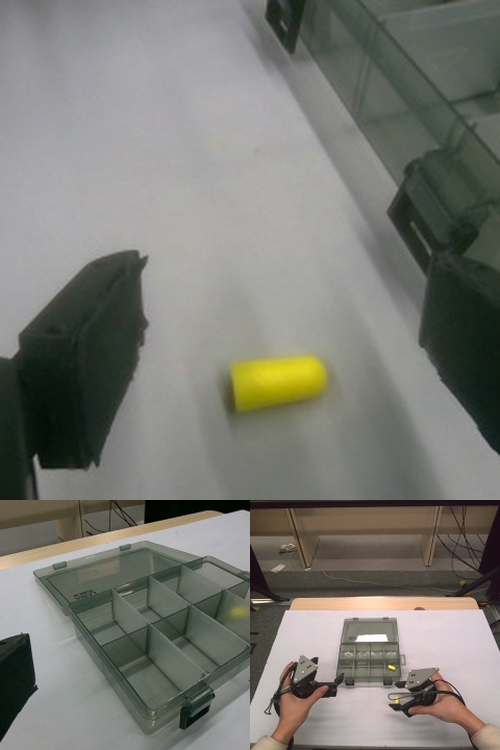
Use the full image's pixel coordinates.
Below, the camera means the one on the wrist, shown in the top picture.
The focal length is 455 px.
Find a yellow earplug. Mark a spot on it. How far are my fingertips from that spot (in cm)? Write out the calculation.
Where the fingertips would meet: pixel (278, 276), depth: about 11.2 cm
Yellow earplug: pixel (277, 382), depth: about 11.2 cm
Ahead = object depth - fingertip depth = 11.2 - 11.2 = 0.0 cm
Right of the fingertips: about 0.0 cm
Down from the fingertips: about 2.6 cm
Distance = sqrt(ahead^2 + right^2 + down^2) = sqrt(0.0^2 + 0.0^2 + 2.6^2) = 2.6 cm
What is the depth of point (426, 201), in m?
0.120
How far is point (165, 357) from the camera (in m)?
0.129
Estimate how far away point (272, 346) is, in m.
0.130
